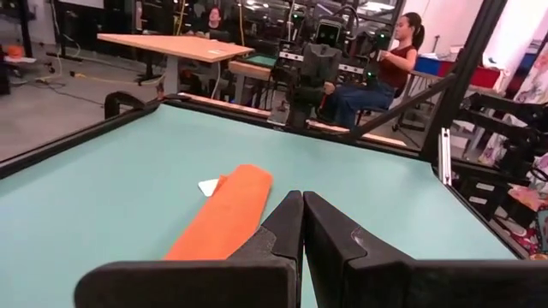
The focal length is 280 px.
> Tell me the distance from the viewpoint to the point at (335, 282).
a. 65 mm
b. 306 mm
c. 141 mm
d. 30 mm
a
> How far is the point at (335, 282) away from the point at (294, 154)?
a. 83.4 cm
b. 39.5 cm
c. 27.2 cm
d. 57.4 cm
d
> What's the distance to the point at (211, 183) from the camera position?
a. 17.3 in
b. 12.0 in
a
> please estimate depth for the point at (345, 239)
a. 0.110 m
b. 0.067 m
b
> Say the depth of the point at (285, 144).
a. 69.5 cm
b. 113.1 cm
a
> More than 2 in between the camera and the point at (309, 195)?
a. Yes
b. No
a
